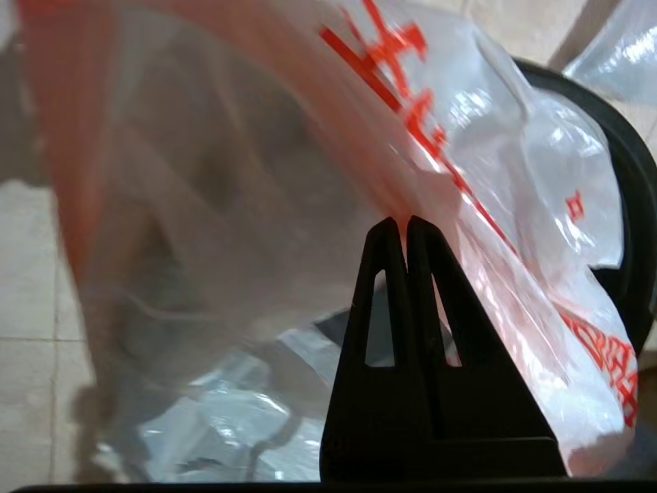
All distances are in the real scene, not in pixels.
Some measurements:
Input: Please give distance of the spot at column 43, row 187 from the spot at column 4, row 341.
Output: 150 millimeters.
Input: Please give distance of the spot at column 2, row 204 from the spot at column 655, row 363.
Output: 920 millimeters.
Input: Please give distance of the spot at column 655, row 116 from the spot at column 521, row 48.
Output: 220 millimeters.
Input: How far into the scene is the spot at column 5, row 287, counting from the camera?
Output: 396 millimeters.
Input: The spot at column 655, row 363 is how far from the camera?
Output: 714 millimeters.
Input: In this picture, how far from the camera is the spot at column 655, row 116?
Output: 503 millimeters.
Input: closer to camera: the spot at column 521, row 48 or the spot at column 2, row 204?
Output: The spot at column 2, row 204.
